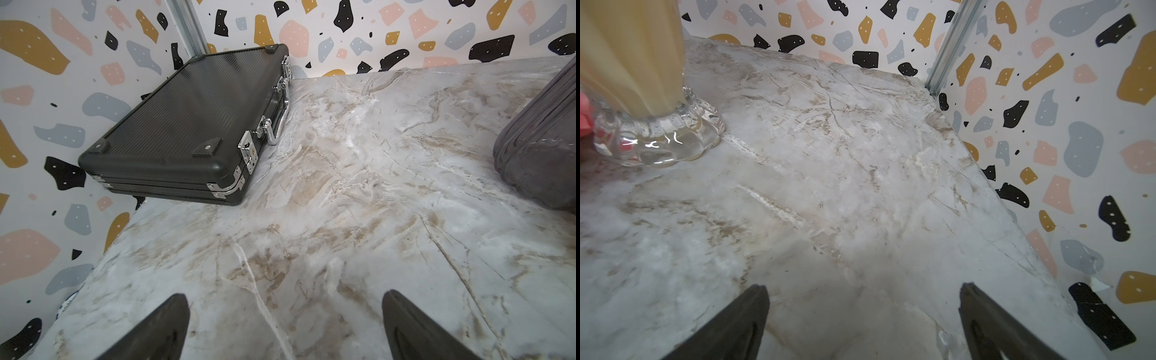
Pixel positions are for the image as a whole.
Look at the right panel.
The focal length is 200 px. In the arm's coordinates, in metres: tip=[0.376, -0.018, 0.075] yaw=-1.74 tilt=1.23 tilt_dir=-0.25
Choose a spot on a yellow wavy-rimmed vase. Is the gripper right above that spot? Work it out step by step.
Yellow wavy-rimmed vase: at (636, 56)
Going straight down, the gripper lands at: (845, 323)
Gap right in the picture ≈ -0.150 m
Gap up in the picture ≈ 0.105 m
Picture right, in the arm's axes = (cos(yaw), sin(yaw)) = (cos(-1.74), sin(-1.74)) = (-0.168, -0.986)
Picture up, in the arm's axes = (-sin(yaw), cos(yaw)) = (0.986, -0.168)
Move = gap right × picture right + gap up × picture up = -0.150 × (-0.168, -0.986) + 0.105 × (0.986, -0.168) = (0.129, 0.130) m
Goal = tip + move = (0.376, -0.018) + (0.129, 0.130) = (0.505, 0.112) m
Distance to move = √(0.129² + 0.130²) = 0.183 m
Lined up (within 0.02 m)? 0.183 ≥ 0.02, so no
